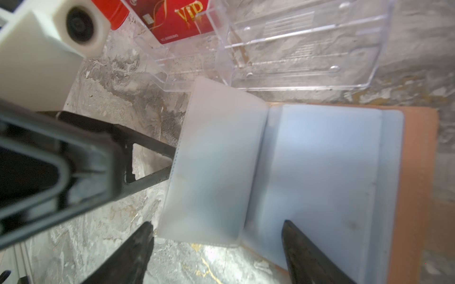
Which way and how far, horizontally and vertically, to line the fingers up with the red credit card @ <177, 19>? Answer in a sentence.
Shift 4.1 cm to the left and 11.6 cm up.
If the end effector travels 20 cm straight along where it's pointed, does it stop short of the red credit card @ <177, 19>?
No
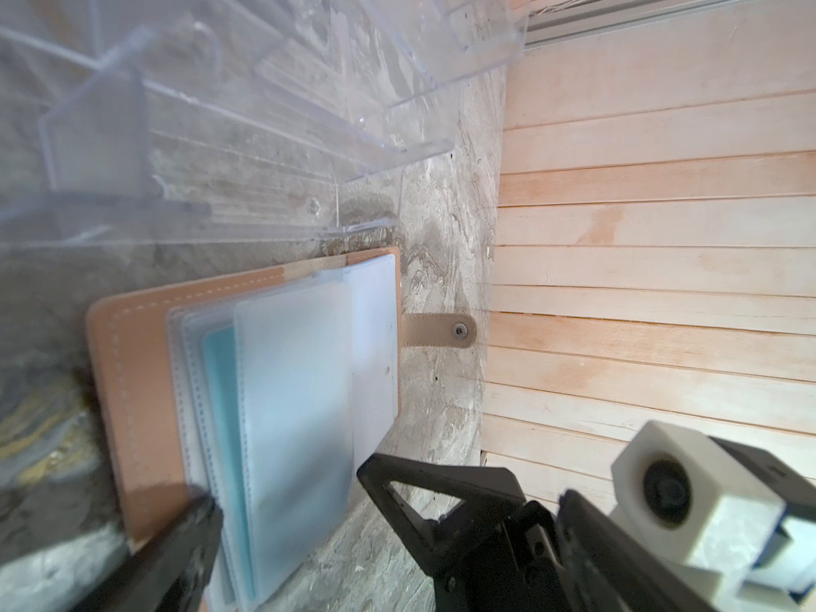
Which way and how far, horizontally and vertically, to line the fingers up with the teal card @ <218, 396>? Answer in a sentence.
Shift 4.6 cm to the left and 2.7 cm up.
